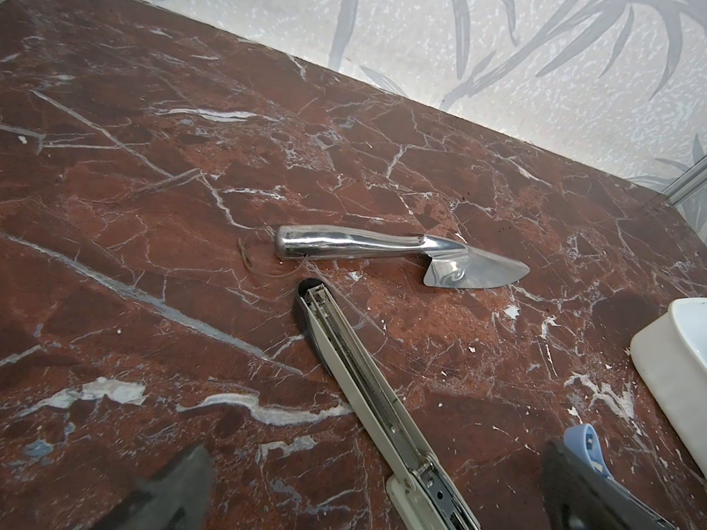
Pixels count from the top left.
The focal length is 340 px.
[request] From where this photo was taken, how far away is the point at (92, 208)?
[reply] ~26.7 cm
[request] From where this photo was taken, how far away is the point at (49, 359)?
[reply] ~20.3 cm
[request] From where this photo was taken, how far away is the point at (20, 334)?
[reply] ~20.6 cm
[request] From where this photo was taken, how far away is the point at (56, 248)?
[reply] ~24.1 cm
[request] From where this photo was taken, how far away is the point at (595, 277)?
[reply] ~43.4 cm
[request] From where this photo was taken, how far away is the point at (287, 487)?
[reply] ~20.0 cm
